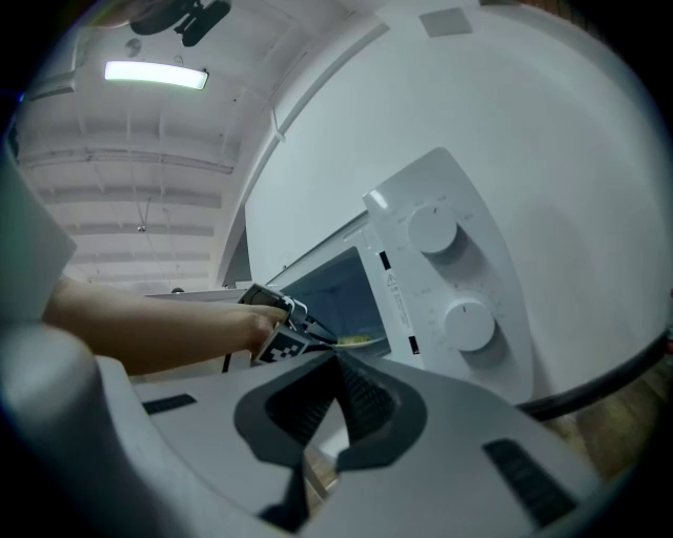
Query: Camera distance of pixel (196, 236)? Measure in cm. Round it. Digits only.
Result: 355
Query: Pixel (416, 171) is how far from pixel (427, 224)? Measure in cm. Round it. Digits only.
Result: 5
Query: Tell me: pixel (464, 164) or pixel (241, 182), which is nearer the camera?
Result: pixel (464, 164)
